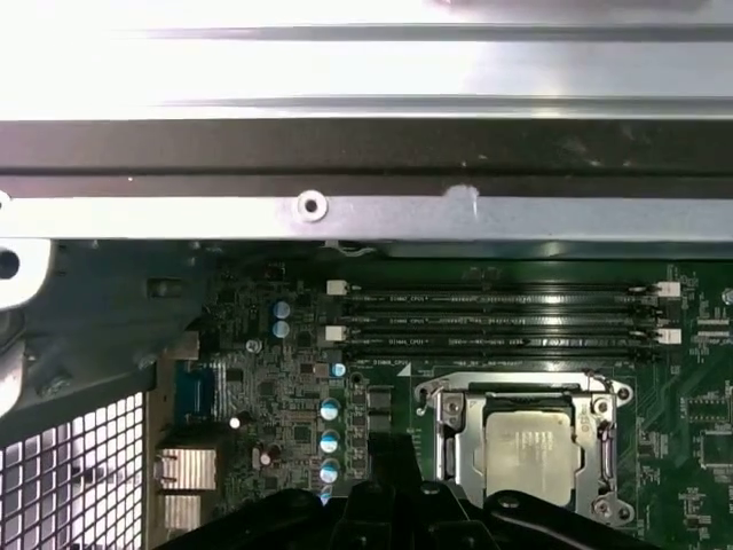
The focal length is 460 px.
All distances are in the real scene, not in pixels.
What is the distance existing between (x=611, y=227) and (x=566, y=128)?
16mm

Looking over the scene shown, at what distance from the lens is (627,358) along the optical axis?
212mm

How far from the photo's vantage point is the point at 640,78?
0.797ft

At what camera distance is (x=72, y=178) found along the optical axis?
0.232 feet

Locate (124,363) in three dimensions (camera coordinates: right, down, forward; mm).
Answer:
(-73, 26, 138)

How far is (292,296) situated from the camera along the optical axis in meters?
0.219

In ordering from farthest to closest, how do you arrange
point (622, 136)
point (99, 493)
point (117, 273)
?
point (99, 493), point (117, 273), point (622, 136)

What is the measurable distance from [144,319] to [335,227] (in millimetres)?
90

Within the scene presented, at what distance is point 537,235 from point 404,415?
0.163m

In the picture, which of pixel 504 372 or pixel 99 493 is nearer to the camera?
pixel 99 493

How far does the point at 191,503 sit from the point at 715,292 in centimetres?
25.7

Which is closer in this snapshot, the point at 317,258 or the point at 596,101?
the point at 317,258

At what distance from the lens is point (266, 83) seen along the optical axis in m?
0.245

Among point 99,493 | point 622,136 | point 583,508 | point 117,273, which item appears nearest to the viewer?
point 622,136

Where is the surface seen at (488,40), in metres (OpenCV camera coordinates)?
(0.067, -0.130, 0.244)

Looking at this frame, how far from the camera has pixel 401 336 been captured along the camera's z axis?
216 millimetres

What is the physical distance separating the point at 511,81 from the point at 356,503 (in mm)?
226

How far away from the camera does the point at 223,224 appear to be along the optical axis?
0.231ft

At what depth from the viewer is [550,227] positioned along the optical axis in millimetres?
69

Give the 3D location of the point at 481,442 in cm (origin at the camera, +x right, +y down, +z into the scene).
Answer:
(5.4, 7.5, 20.7)

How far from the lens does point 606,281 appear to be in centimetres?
21.4

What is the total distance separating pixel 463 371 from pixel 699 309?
117 millimetres

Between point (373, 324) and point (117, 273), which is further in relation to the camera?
point (373, 324)
